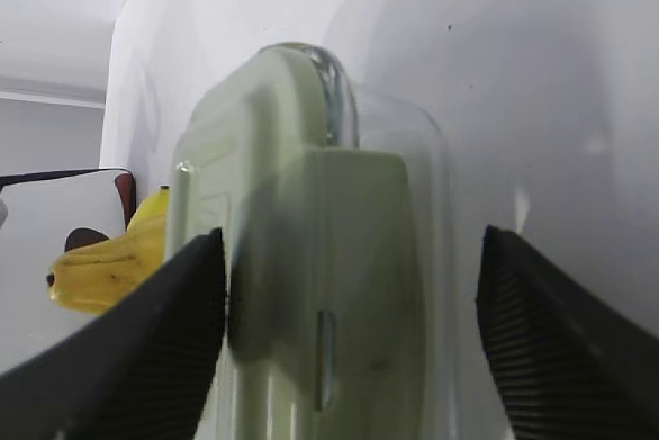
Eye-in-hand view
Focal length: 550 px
**Question:** Determine the left-right offset of the banana at <91, 277> from the fingertips.
**Answer:** Left 119 millimeters.

**Question:** Along the line the hand is pointing, how far ahead of the fingertips does the banana at <91, 277> lie?
**Answer:** 115 millimeters.

**Question:** What's the end-effector-frame vertical offset between the gripper's line and the banana at <91, 277>?
**Answer:** Down 89 millimeters.

